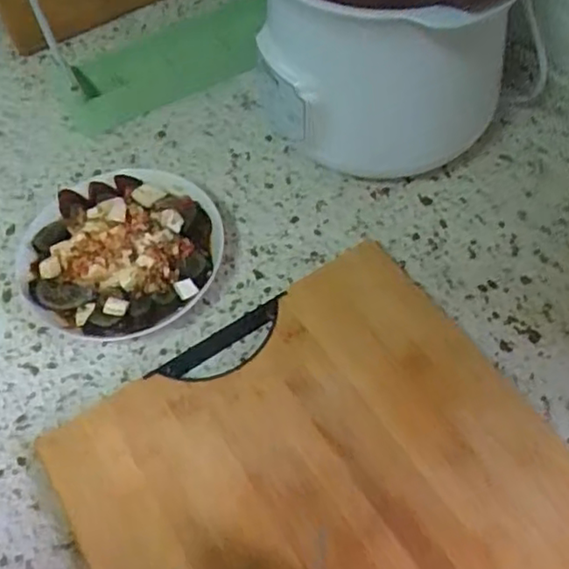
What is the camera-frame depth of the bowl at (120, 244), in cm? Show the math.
Edges: (17, 253), (224, 253)
True size across the line of sight ≈ 17.3 cm
Size in pixels = 224 − 17 = 207 px
Focal length ≈ 670 px
Distance from the camera = focal length × true size / size in pixels = 670 × 17.3 / 207 = 56.0 cm
